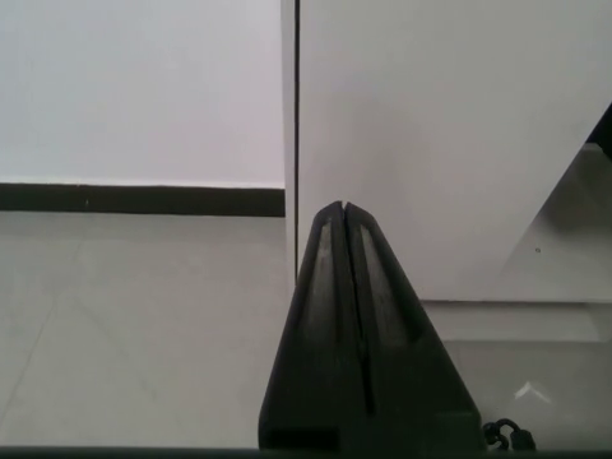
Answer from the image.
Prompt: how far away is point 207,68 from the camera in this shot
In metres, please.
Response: The camera sees point 207,68 at a depth of 0.487 m.

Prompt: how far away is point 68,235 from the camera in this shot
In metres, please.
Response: The camera sees point 68,235 at a depth of 0.631 m.

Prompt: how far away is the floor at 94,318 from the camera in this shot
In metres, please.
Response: The camera sees the floor at 94,318 at a depth of 0.558 m.

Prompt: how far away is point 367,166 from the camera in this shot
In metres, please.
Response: The camera sees point 367,166 at a depth of 0.311 m.

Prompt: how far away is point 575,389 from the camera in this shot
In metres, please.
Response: The camera sees point 575,389 at a depth of 0.533 m.

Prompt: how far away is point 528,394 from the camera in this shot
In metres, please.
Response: The camera sees point 528,394 at a depth of 0.527 m.

